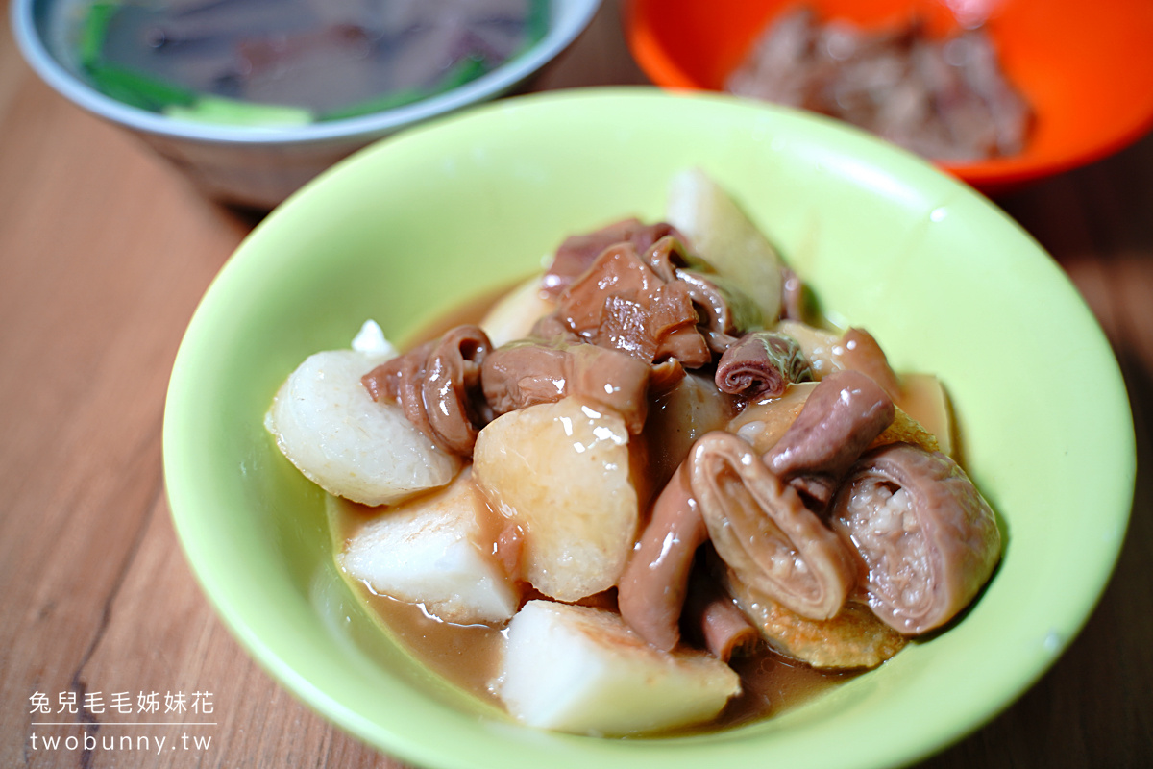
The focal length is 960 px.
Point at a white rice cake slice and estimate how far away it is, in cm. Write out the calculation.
Pixel: (603, 675)
Endpoints: (503, 657), (737, 693)
Span in the image = √((737 − 503)² + (693 − 657)²) = 237 px
Actual span ≈ 3.8 cm
Distance from the camera = focal length × actual span ÷ span in the image = 960 × 3.8 ÷ 237 = 15.4 cm
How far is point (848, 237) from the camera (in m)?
0.22
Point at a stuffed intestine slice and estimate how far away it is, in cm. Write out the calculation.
Pixel: (917, 535)
Endpoints: (884, 447), (946, 620)
Span in the image = √((946 − 884)² + (620 − 447)²) = 184 px
Actual span ≈ 3.1 cm
Distance from the camera = focal length × actual span ÷ span in the image = 960 × 3.1 ÷ 184 = 16.2 cm
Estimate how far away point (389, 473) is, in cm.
18.0
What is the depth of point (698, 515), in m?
0.16
